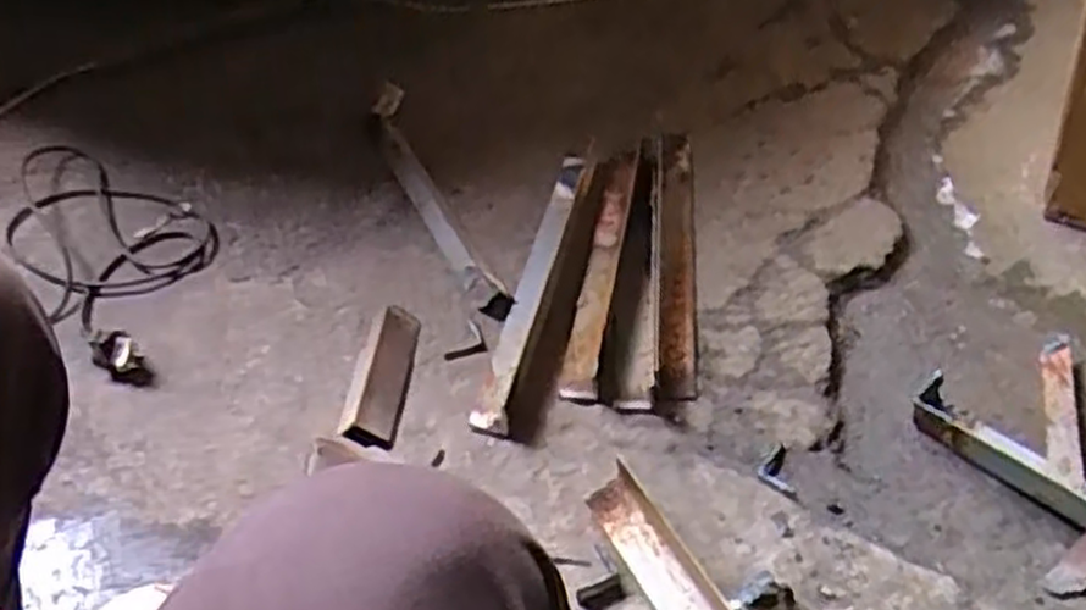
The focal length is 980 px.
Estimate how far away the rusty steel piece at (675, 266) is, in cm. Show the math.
Edges: (678, 133), (676, 401)
Real size ≈ 27.0 cm
Size in pixels = √((678 - 676)² + (401 - 133)²) = 268 px
Distance from the camera = focal length · real size / size in pixels = 980 · 27.0 / 268 = 98.7 cm
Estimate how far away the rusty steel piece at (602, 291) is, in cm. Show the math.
Edges: (620, 155), (577, 400)
Real size ≈ 24.9 cm
Size in pixels = √((620 - 577)² + (400 - 155)²) = 249 px
Distance from the camera = focal length · real size / size in pixels = 980 · 24.9 / 249 = 98.0 cm
